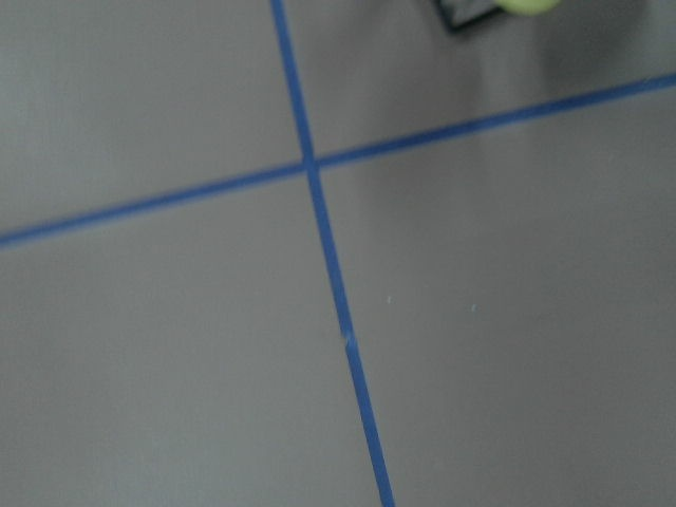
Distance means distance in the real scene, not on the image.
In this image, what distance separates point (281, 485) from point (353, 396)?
0.293 feet

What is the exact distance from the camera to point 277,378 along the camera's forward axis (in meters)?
0.384

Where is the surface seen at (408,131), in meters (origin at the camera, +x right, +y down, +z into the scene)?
(0.054, -0.098, 0.384)

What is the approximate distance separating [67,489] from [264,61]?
37.0 centimetres

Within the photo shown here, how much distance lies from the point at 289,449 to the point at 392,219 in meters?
0.197

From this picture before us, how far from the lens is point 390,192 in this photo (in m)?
0.384

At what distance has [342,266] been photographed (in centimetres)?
38.4

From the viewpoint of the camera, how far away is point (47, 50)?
384 millimetres

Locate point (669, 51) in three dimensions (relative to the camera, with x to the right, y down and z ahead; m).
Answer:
(0.260, -0.161, 0.383)

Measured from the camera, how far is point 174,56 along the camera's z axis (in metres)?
0.383

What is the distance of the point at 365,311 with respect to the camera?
0.384m

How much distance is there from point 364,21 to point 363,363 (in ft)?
0.876

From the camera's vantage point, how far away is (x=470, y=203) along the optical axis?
0.384m

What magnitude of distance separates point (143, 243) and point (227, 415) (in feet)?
0.492

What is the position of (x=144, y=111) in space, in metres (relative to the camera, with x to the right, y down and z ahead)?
(-0.152, -0.113, 0.384)

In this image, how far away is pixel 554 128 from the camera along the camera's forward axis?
1.258 ft

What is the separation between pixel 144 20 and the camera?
38.2 cm

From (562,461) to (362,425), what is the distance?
159mm
